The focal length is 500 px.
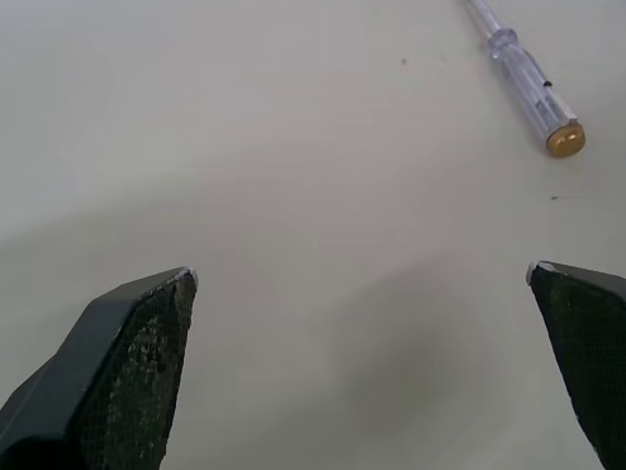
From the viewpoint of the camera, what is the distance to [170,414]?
8.5 cm

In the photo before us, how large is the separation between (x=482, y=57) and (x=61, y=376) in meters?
0.202

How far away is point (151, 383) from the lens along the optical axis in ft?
0.254

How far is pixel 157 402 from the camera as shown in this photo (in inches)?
3.14

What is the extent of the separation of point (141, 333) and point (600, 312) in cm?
7.1

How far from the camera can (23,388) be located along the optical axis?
0.204ft

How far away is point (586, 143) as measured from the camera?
188 mm

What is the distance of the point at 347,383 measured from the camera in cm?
12.7

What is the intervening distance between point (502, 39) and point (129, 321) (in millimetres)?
203

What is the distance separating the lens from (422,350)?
0.431 feet

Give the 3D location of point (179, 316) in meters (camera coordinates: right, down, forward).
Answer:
(-0.025, 0.015, 0.094)

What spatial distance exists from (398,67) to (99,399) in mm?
179

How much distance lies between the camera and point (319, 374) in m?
0.128

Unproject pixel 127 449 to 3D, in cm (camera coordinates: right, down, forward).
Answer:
(-2.5, 2.9, 6.7)

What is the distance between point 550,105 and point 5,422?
0.196 m

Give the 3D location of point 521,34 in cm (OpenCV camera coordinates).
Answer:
(9.3, -8.9, 21.9)

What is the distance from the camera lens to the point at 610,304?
7.6cm
